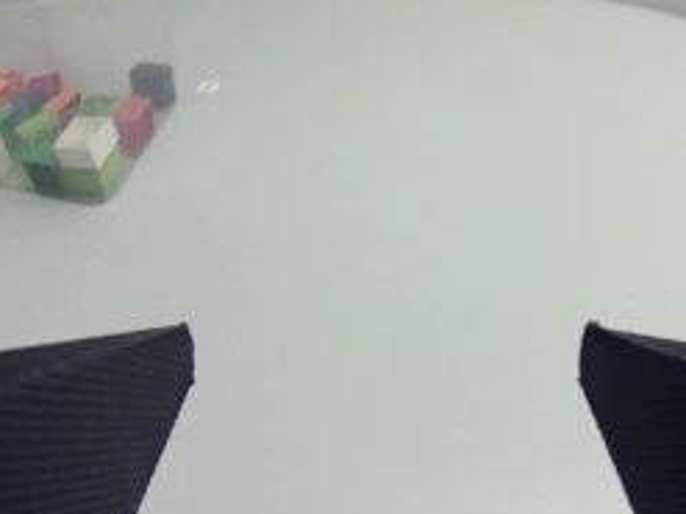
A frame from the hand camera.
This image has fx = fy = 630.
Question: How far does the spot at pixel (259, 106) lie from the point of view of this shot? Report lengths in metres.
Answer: 0.493 m

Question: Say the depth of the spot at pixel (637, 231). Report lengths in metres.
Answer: 0.382 m

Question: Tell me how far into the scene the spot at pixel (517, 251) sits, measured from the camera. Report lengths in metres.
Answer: 0.375 m

